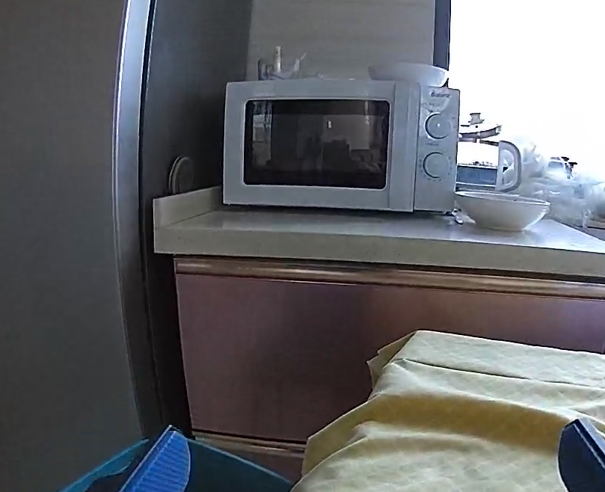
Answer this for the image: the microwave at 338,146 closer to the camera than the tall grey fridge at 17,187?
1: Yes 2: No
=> 2
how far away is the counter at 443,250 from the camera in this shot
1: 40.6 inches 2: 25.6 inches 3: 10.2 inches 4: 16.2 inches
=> 2
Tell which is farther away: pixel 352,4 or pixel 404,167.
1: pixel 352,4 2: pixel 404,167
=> 1
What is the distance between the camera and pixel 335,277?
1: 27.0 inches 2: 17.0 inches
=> 1
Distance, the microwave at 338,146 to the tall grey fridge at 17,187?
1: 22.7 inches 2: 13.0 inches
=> 1
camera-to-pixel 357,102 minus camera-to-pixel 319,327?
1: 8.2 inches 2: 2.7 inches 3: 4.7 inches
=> 3
